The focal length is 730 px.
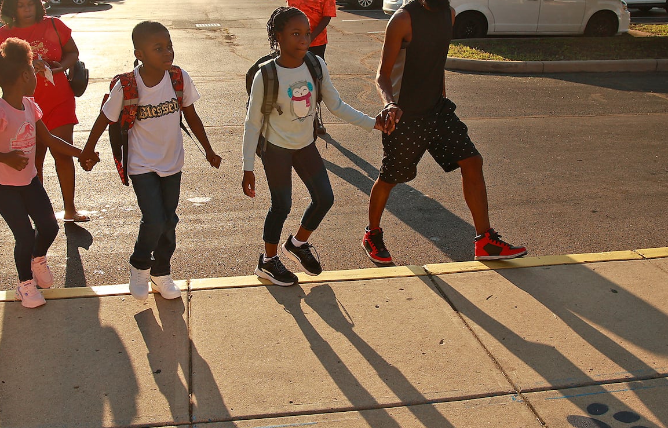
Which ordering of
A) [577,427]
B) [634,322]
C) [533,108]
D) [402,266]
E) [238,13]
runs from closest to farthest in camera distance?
[577,427] → [634,322] → [402,266] → [533,108] → [238,13]

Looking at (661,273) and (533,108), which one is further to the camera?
(533,108)

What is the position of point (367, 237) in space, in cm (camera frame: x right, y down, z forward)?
(24, 16, 512)

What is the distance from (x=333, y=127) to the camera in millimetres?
8691

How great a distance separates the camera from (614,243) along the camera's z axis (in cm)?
540

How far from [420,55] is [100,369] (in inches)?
103

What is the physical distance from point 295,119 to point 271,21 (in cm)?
57

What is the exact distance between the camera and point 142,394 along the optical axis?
11.3 ft

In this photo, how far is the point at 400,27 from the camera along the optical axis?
4.48m

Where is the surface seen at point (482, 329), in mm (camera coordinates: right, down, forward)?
(821, 638, 4026)

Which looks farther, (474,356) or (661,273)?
(661,273)

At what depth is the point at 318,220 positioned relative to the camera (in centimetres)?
458

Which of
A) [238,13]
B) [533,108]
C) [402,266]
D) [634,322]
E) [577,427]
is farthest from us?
[238,13]

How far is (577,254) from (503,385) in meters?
1.86

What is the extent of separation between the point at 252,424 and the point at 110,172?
14.1 feet

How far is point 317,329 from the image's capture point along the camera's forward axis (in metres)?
4.04

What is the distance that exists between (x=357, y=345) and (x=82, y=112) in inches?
263

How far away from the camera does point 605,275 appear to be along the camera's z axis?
4665 millimetres

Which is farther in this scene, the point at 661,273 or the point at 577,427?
the point at 661,273

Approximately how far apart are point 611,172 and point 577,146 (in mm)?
962

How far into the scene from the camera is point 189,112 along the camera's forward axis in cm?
423

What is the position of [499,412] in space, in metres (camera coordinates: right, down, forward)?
(0.75, 0.90, 3.32)

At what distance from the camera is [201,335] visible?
3.95m
